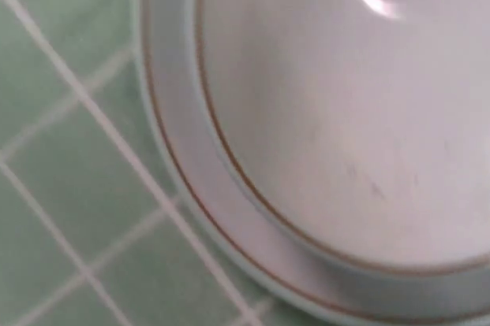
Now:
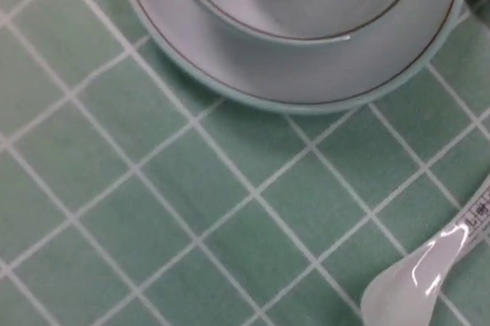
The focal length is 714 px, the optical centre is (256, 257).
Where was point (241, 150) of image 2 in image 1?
out of view
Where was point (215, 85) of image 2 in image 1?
[280, 293]
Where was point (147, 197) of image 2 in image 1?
out of view
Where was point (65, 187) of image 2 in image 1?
out of view
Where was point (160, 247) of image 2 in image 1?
out of view
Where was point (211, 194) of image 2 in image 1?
out of view
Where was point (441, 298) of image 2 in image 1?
out of view
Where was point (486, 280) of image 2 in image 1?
out of view
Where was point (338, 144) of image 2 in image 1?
out of view
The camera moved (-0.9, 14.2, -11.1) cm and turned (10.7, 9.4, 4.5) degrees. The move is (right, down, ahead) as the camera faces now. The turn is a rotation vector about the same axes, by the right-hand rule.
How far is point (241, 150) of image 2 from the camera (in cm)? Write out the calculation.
Match in image 1: out of view, so can't triangulate
Depth ≈ 36.5 cm
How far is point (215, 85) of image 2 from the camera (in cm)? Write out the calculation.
Match in image 1: (280, 293)
Lens distortion: small
Without the rotation = (280, 293) rotated by (-10.7, -9.4, -4.5) degrees = (169, 433)
Parallax in y = 433 - 85 = 348 px
Pixels from centre = 433 - 257 = 176 px
Depth = (focal length × move down - pixels from centre × move ahead) / parallax = (714 × 14.2 - 176 × (-11.1)) / 348 = (10138.8 - (-1953.6)) / 348 = 12092.4 / 348 = 34.7 cm
